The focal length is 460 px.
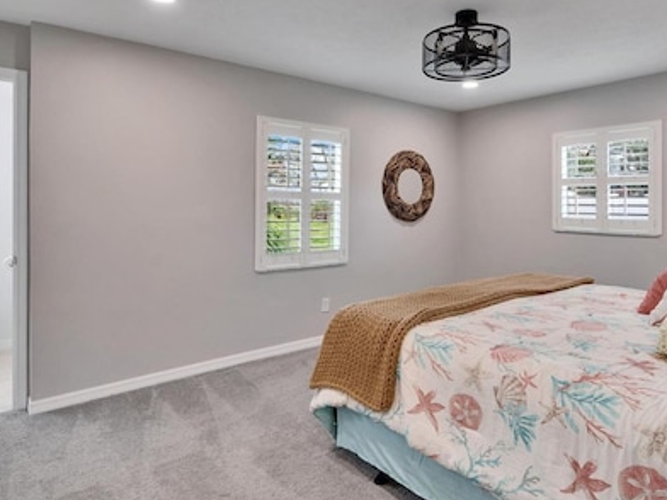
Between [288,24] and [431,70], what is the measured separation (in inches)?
39.8

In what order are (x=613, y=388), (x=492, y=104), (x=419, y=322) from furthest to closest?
(x=492, y=104), (x=419, y=322), (x=613, y=388)

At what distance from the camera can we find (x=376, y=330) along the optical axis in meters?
2.20

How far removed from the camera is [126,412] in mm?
3187

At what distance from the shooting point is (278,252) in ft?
13.7

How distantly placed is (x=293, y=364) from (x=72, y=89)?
255 cm

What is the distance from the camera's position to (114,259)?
344 centimetres

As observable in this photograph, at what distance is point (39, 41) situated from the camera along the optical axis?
3.09 m

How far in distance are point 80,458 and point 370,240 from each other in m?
2.94

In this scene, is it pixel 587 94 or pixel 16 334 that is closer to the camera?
pixel 16 334

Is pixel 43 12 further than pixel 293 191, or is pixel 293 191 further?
pixel 293 191

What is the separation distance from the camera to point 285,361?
4042mm

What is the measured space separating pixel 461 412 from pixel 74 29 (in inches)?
131

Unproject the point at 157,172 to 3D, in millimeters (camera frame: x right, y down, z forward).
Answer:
(-1268, -584, 3552)

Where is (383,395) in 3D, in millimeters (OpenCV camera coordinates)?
(236, 635, 2088)

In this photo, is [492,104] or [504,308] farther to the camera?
[492,104]

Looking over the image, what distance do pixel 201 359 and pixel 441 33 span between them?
295 centimetres

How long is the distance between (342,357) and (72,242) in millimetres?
2081

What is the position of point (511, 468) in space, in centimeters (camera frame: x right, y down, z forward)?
(64, 77, 164)

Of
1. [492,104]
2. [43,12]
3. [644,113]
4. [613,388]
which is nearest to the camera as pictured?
[613,388]

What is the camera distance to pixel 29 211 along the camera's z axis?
315 cm

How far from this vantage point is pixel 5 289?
15.2 feet

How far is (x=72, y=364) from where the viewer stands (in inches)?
132
